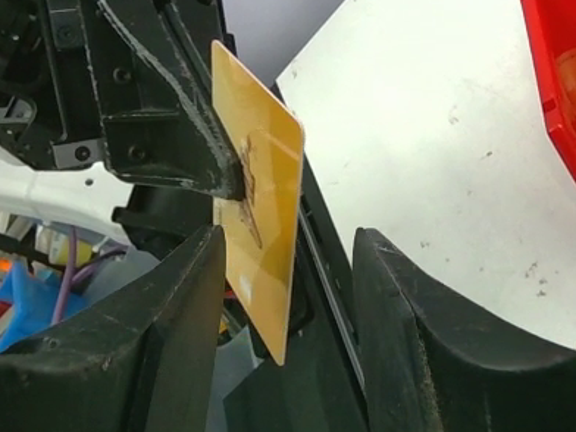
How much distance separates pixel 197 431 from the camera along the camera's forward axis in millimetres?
111

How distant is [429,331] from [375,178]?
423 millimetres

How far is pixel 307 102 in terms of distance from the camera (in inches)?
25.11

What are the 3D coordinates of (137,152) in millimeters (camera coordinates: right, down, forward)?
(-58, -25, 222)

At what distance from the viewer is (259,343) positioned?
515mm

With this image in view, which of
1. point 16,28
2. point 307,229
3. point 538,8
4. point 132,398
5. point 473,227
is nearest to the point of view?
point 132,398

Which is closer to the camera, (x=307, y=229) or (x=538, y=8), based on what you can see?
(x=538, y=8)

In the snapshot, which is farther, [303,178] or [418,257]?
[303,178]

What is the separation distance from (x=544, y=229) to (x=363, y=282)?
272 millimetres

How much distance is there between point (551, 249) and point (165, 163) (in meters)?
0.248

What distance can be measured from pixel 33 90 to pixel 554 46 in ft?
1.032

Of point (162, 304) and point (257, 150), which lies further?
point (257, 150)

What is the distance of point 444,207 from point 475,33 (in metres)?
0.161

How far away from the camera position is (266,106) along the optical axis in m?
0.141

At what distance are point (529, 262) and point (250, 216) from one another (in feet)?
0.816

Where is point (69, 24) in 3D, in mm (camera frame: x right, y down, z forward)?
(-80, -70, 207)

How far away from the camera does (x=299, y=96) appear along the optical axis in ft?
2.161

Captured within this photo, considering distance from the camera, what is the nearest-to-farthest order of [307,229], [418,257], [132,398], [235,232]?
[132,398] → [235,232] → [418,257] → [307,229]

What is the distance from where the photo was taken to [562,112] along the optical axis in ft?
0.945

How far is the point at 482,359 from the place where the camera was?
6.6cm

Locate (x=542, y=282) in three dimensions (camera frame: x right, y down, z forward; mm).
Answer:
(151, 39, 343)

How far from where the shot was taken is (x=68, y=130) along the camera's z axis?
0.747 feet

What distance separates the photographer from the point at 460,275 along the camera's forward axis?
39.1 cm
